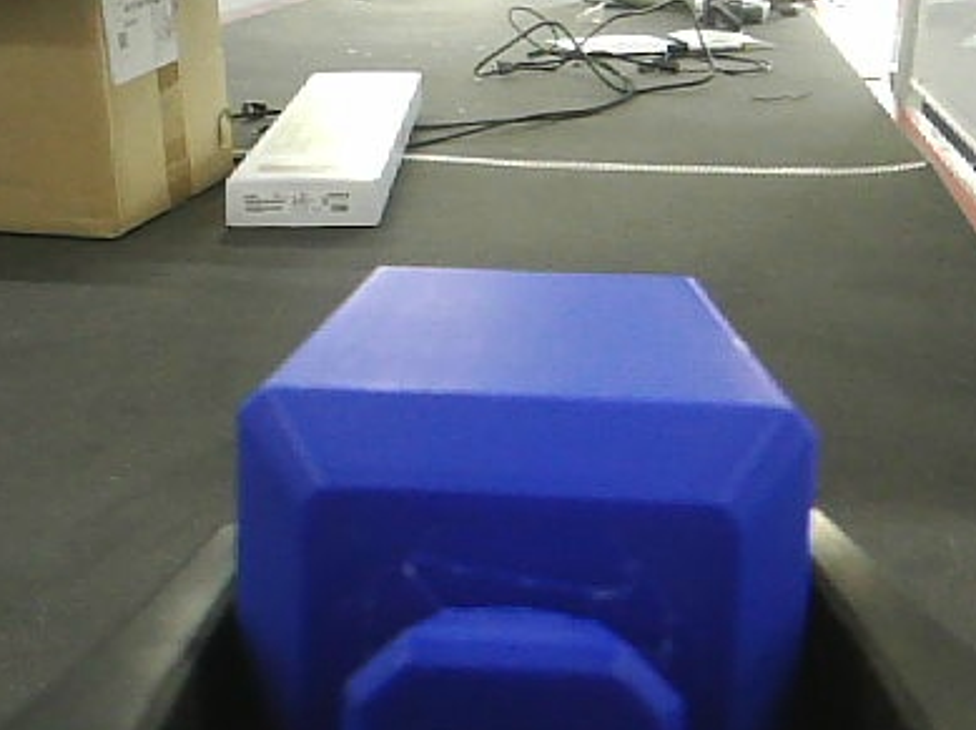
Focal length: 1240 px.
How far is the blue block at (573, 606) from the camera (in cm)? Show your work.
Physical size ≈ 4.5 cm
Edge pixels: (237, 599), (807, 612)
Size in the image = √((807 - 237)² + (612 - 599)²) = 570 px
Depth = focal length · physical size / size in the image = 1240 · 4.5 / 570 = 9.8 cm
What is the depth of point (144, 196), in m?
1.13
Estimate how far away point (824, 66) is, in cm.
196.4
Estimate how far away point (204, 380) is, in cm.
80.4
